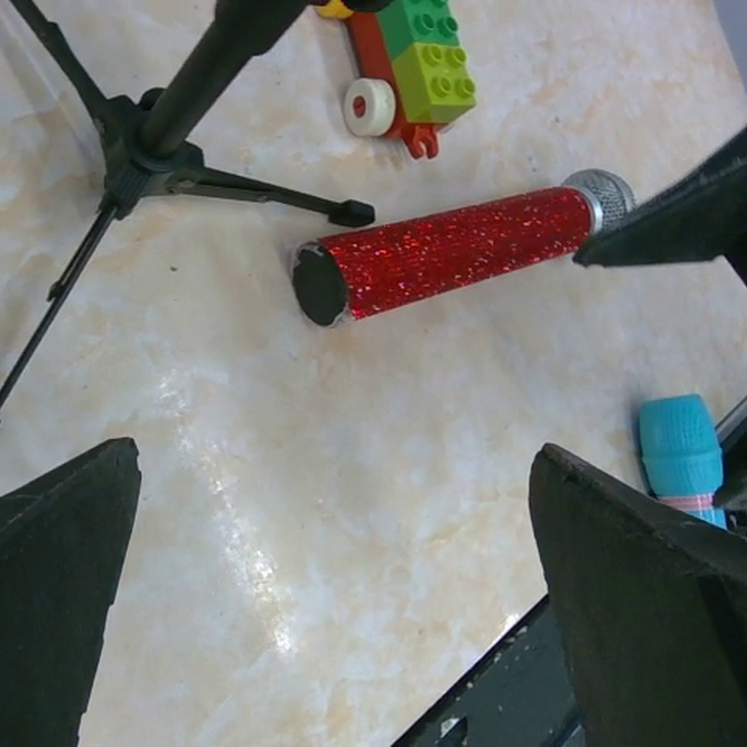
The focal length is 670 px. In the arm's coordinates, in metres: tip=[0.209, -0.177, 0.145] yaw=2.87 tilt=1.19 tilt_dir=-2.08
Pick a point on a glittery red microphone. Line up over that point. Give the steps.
Glittery red microphone: at (450, 249)
Going straight down, the gripper lands at: (143, 497)
Offset right in the picture: about 0.129 m
Offset up in the picture: about 0.122 m
Picture right, in the arm's axes = (cos(yaw), sin(yaw)) = (cos(2.87), sin(2.87)) = (-0.963, 0.268)
Picture up, in the arm's axes = (-sin(yaw), cos(yaw)) = (-0.268, -0.963)
Move = offset right * picture right + offset up * picture up = 0.129 * (-0.963, 0.268) + 0.122 * (-0.268, -0.963) = (-0.157, -0.083) m
Target = tip + move = (0.209, -0.177) + (-0.157, -0.083) = (0.052, -0.260) m
Distance to move = sqrt((-0.157)^2 + (-0.083)^2) = 0.178 m
Lined up to begin with (within 0.02 m)? 0.178 >= 0.02, so no
